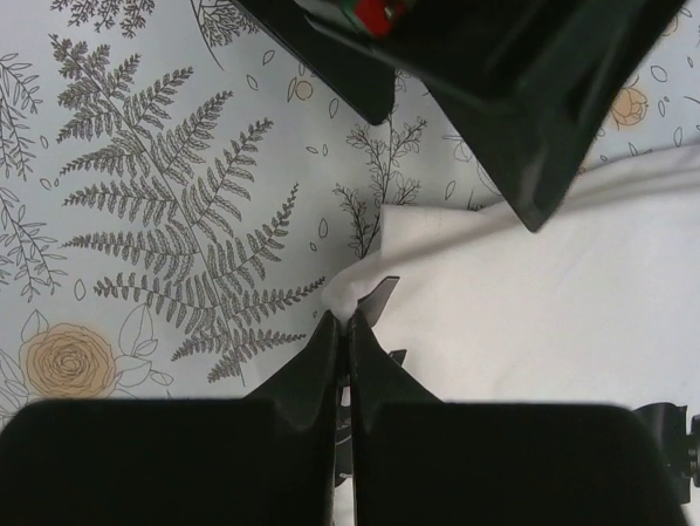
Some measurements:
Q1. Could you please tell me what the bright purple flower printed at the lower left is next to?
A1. That flower is orange, beside outlined leaves.

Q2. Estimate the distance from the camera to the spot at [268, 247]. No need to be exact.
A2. 20 cm, roughly.

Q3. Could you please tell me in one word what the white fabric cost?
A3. Unknown

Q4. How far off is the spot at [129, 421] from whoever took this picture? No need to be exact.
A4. 3 cm or so.

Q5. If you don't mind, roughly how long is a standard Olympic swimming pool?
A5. About 50 metres.

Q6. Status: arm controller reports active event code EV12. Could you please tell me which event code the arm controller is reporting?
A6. The arm controller is reporting event code EV12.

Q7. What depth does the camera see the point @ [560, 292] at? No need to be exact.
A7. About 21 cm.

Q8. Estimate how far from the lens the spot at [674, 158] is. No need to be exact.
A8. 21 cm, roughly.

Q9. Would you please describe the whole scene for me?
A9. A piece of white fabric lies on a light surface printed with fern fronds, leafy sprigs and orange flowers. Dark gripper jaws reach in from the bottom and meet at the edge of the fabric. Other dark mechanical parts are visible at the top and at the lower right.

